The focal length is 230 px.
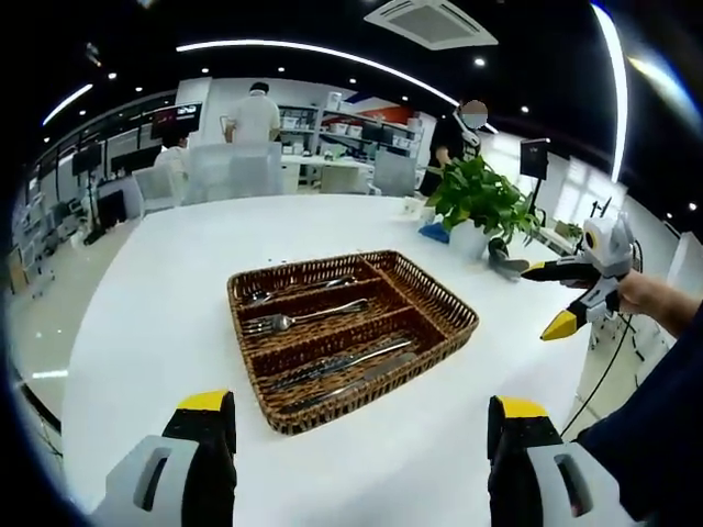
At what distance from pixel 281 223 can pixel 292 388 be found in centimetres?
54.1

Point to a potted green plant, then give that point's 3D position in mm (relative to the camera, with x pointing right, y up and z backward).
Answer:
(478, 198), at (328, 243, -578)

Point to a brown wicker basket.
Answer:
(244, 340)

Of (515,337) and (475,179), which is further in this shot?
(475,179)

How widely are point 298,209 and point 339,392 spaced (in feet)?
2.319

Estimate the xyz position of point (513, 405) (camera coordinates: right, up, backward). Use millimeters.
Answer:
(69, -57, -80)

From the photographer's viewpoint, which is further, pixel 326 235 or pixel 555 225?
pixel 555 225

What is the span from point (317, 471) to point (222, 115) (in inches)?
106.10

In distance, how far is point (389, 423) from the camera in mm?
238

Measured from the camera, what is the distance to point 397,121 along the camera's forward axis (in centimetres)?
431.1

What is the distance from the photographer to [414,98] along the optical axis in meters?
3.927

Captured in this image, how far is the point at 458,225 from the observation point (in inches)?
27.87

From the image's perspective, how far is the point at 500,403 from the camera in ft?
0.284

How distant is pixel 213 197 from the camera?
80.3cm

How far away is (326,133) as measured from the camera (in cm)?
362.1

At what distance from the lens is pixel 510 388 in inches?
11.87

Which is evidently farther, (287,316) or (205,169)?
(205,169)

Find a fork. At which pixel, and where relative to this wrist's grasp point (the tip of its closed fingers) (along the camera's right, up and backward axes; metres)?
[285, 322], offset (-0.110, -0.006, -0.190)

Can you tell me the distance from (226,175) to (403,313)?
37.63 inches

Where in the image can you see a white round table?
[154, 307]

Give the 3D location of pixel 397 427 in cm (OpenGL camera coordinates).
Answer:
(3.9, -17.2, -23.5)
